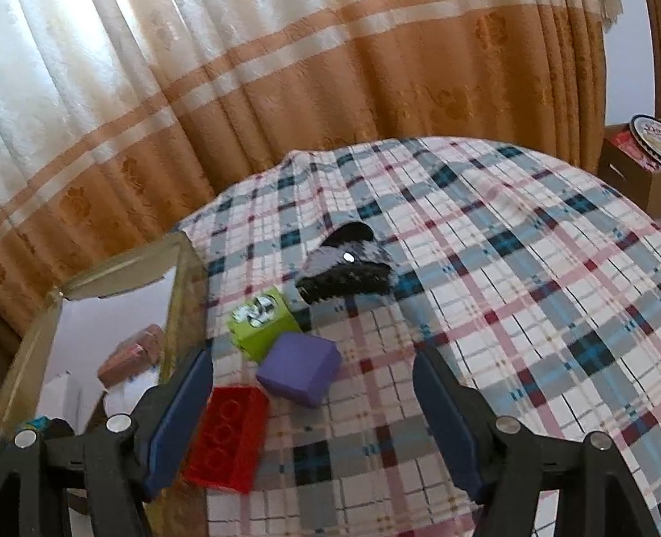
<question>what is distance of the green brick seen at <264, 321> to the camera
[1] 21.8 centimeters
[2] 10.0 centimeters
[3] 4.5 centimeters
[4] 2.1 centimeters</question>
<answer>[1] 21.8 centimeters</answer>
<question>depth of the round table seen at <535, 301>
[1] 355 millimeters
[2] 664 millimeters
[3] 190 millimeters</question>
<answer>[3] 190 millimeters</answer>
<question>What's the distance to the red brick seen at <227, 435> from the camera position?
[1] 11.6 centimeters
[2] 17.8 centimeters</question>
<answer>[2] 17.8 centimeters</answer>
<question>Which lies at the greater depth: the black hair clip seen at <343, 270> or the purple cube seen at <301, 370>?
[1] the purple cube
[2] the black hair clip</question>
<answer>[2] the black hair clip</answer>
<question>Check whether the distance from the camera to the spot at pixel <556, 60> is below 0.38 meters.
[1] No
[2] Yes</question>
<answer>[1] No</answer>
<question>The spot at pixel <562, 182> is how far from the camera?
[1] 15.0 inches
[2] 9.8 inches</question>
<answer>[2] 9.8 inches</answer>
